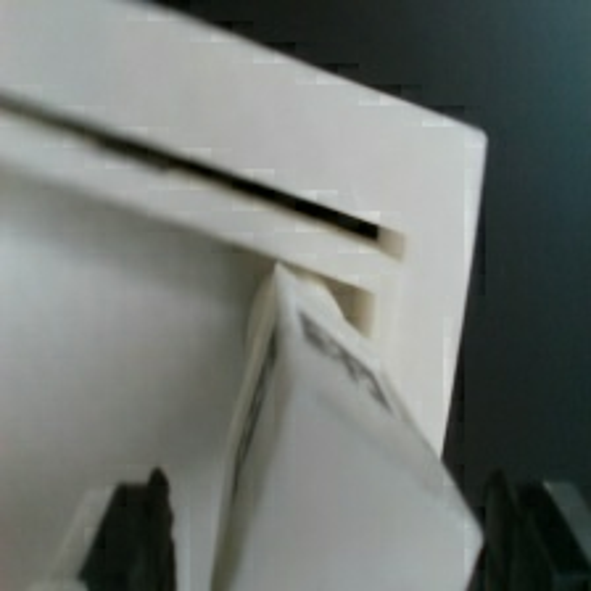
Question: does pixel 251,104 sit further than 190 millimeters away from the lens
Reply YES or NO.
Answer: NO

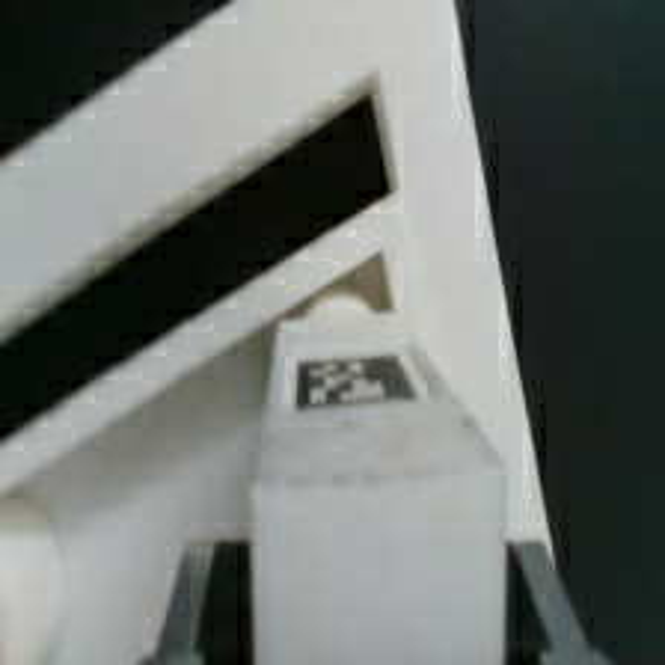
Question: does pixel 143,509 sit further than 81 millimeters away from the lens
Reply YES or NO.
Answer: YES

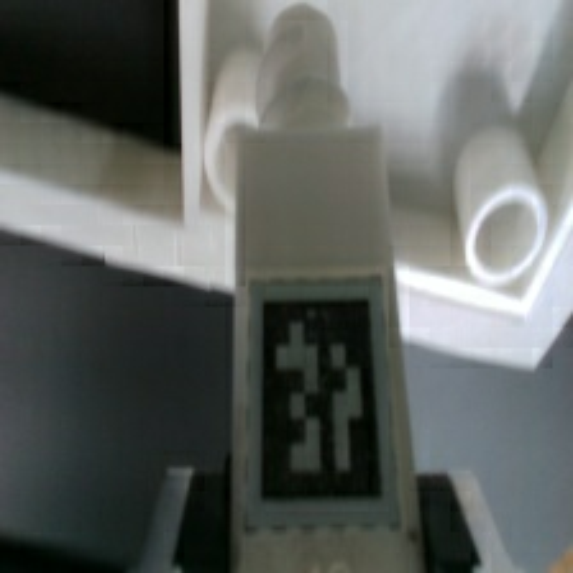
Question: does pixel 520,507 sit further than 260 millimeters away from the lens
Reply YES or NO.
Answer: YES

